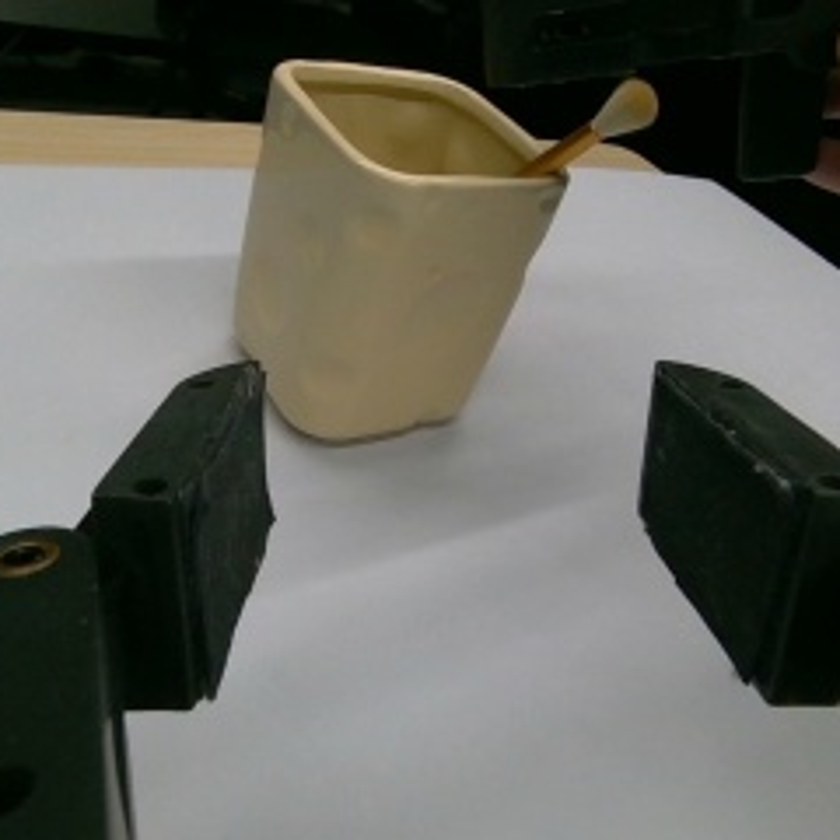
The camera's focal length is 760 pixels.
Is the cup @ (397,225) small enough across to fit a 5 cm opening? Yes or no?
no
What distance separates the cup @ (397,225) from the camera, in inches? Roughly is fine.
9 in
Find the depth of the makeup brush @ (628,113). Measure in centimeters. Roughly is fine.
21 cm
